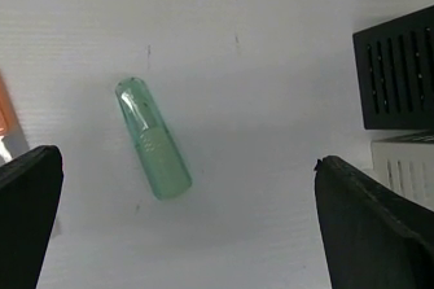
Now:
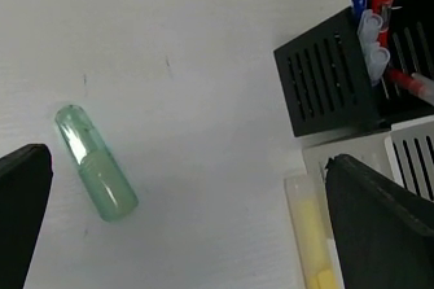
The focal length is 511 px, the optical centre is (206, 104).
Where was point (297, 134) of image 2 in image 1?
[367, 126]
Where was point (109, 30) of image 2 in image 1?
[178, 0]
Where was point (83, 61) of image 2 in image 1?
[149, 31]
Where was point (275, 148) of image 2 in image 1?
[342, 139]
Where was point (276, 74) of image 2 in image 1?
[352, 59]
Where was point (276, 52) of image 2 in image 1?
[356, 36]
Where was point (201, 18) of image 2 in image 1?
out of view
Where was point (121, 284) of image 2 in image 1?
[167, 262]
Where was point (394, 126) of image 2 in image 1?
out of view
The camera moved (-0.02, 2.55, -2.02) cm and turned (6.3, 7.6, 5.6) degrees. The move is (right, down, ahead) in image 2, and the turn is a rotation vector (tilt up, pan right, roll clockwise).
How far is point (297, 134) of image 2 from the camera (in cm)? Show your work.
Same point in image 1: (367, 126)
Lens distortion: small
Corrected for the turn = (367, 126) rotated by (-6.3, -7.6, -5.6) degrees = (300, 169)
Shift in y = 169 - 134 = 35 px
Pixels from centre = 169 - 104 = 65 px
Depth = (focal length × move down - pixels from centre × move ahead) / shift = (511 × 2.55 - 65 × (-2.02)) / 35 = (1303.05 - (-131.3)) / 35 = 1434.35 / 35 = 41.0 cm
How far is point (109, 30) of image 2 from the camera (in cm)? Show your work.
Same point in image 1: (178, 0)
Lens distortion: small
Corrected for the turn = (178, 0) rotated by (-6.3, -7.6, -5.6) degrees = (103, 63)
Shift in y = 63 - 30 = 33 px
Pixels from centre = 63 - 104 = -41 px
Depth = (focal length × move down - pixels from centre × move ahead) / shift = (511 × 2.55 - (-41) × (-2.02)) / 33 = (1303.05 - 82.82) / 33 = 1220.23 / 33 = 37.0 cm
